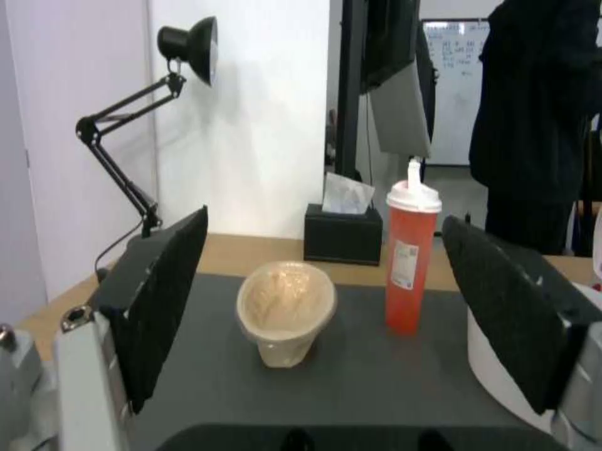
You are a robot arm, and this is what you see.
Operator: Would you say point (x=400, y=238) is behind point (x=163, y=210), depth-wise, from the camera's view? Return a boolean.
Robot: False
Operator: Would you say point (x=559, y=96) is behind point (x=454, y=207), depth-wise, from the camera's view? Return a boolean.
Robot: False
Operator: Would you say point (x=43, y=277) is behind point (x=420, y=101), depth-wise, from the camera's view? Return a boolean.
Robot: False
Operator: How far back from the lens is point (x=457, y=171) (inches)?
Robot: Approximately 106.0 inches.
